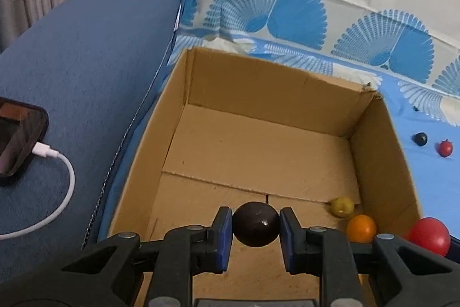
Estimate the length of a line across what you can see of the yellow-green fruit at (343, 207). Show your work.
Actual span ≈ 3.3 cm
Endpoints: (328, 207), (355, 207)
Apparent span = 355 - 328 = 27 px
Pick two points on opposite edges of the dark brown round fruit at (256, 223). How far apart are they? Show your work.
Actual span ≈ 2.1 cm
Endpoints: (256, 201), (256, 247)
Apparent span = 247 - 201 = 46 px
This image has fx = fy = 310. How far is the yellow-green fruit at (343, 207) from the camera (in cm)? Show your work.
Distance = focal length · actual span / apparent span = 310 · 3.3 / 27 = 37.9 cm
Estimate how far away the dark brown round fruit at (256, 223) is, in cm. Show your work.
Distance = focal length · actual span / apparent span = 310 · 2.1 / 46 = 14.2 cm
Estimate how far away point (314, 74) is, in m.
0.407
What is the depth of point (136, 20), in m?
0.408
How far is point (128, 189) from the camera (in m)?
0.233
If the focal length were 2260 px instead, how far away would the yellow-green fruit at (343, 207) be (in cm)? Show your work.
Distance = focal length · actual span / apparent span = 2260 · 3.3 / 27 = 276.2 cm
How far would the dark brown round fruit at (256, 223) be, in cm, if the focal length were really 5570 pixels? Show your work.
Distance = focal length · actual span / apparent span = 5570 · 2.1 / 46 = 254.3 cm
